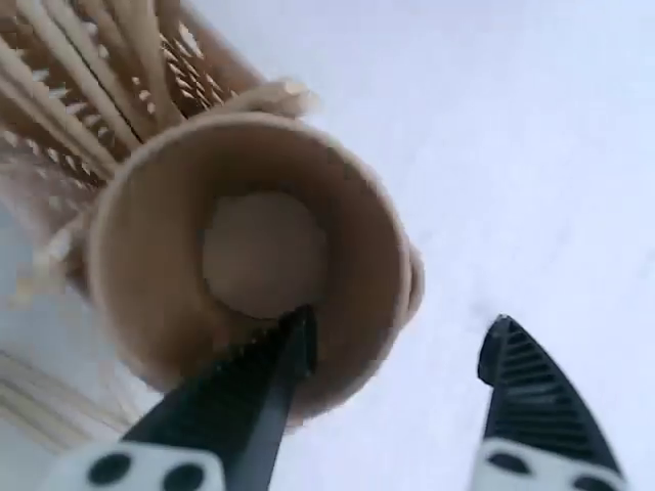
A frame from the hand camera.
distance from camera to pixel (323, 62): 12 inches
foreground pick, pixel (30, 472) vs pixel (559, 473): pixel (559, 473)
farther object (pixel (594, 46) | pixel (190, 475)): pixel (594, 46)
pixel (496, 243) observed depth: 13 inches
